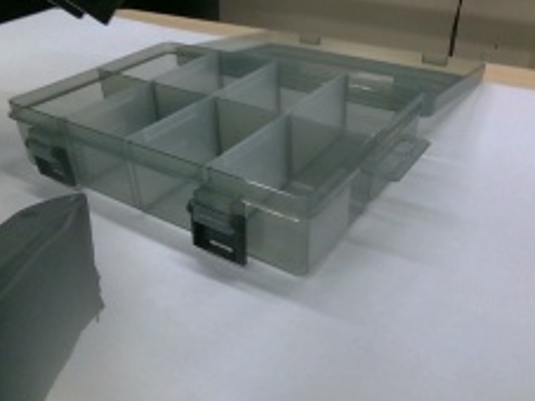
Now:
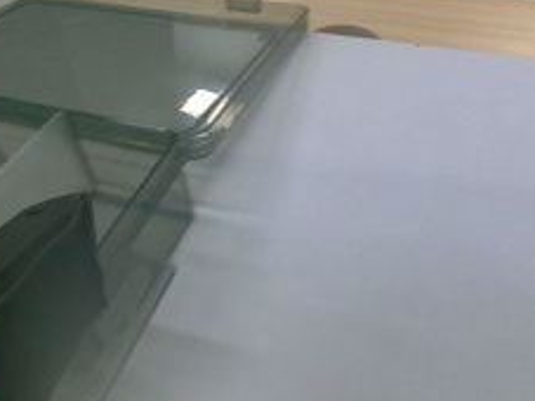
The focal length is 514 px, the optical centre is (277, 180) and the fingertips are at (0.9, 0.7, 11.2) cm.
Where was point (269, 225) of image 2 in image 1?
[466, 167]
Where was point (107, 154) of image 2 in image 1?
[359, 110]
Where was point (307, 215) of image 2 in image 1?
[493, 165]
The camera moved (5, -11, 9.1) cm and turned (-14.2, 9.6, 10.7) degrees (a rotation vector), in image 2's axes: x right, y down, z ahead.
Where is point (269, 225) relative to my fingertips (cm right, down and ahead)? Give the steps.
Match in image 1: (466, 167)
Lens distortion: small
With the camera's turn undone = (466, 167) rotated by (14.2, -9.6, -10.7) degrees = (362, 13)
Shift in y = 13 - 225 = -212 px
Pixels from centre = 13 - 180 = -167 px
Depth = (focal length · move down - pixels from centre · move ahead) / shift = (514 · (-11) - (-167) · 9.1) / (-212) = (-5654 - (-1519.7)) / (-212) = -4134.3 / (-212) = 19.5 cm
Right of the camera = (x - centre x) · depth / focal length = (269 - 277) · 19.5 / 514 = -0.3 cm
Down from the camera = (y - centre y) · depth / focal length = (225 - 180) · 19.5 / 514 = 1.7 cm
Offset = (right, down, depth) - fingertips = (-0.3, 1.7, 19.5) - (0.9, 0.7, 11.2) = (-1.2, 1.0, 8.3) cm
Is that point where the fingertips would close? no
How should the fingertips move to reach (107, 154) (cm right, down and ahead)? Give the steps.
Match in image 1: (359, 110)
Lens distortion: small
With the camera's turn undone = (359, 110) rotated by (14.2, -9.6, -10.7) degrees = (247, -32)
Shift in y = -32 - 154 = -186 px
Pixels from centre = -32 - 180 = -212 px
Depth = (focal length · move down - pixels from centre · move ahead) / shift = (514 · (-11) - (-212) · 9.1) / (-186) = (-5654 - (-1929.2)) / (-186) = -3724.8 / (-186) = 20.0 cm
Right of the camera = (x - centre x) · depth / focal length = (107 - 277) · 20.0 / 514 = -6.6 cm
Down from the camera = (y - centre y) · depth / focal length = (154 - 180) · 20.0 / 514 = -1.0 cm
Offset = (right, down, depth) - fingertips = (-6.6, -1.0, 20.0) - (0.9, 0.7, 11.2) = (-7.5, -1.7, 8.8) cm
Is that point where the fingertips would close? no
